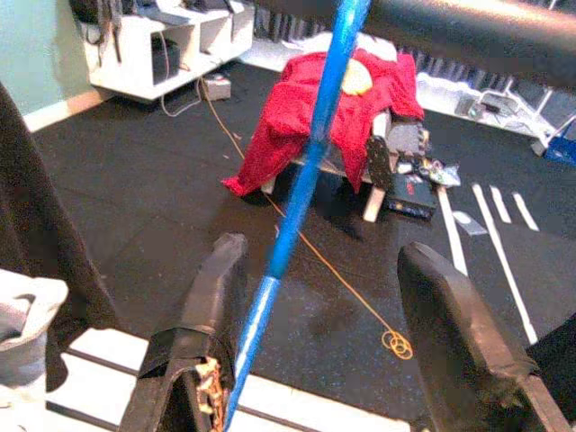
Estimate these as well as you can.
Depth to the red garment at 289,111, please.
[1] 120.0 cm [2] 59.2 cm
1
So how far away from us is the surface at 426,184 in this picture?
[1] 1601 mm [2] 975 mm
1
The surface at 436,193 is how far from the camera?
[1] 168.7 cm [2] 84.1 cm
1
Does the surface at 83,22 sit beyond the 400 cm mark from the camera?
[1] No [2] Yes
1
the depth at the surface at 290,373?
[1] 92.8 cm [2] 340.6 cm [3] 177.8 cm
1
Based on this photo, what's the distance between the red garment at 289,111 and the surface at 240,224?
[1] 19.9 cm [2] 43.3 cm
2
